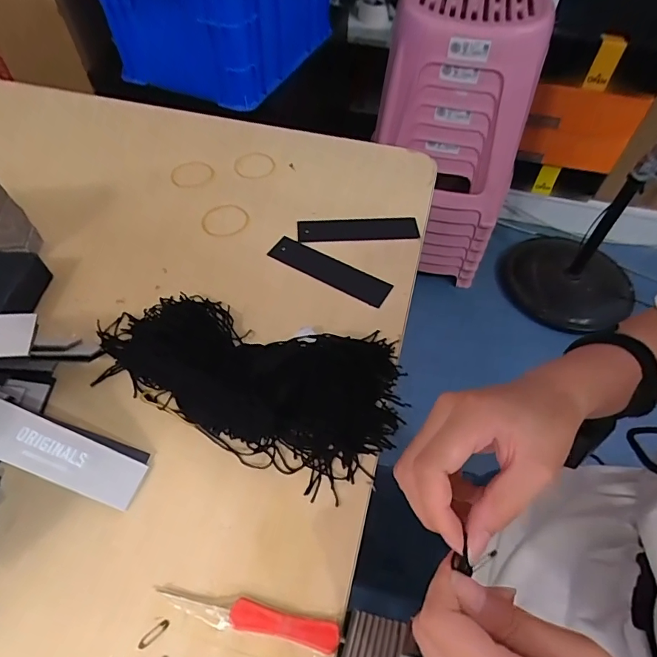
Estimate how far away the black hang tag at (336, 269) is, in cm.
43.6
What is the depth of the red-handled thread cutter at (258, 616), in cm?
26.7
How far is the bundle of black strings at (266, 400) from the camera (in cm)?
34.6
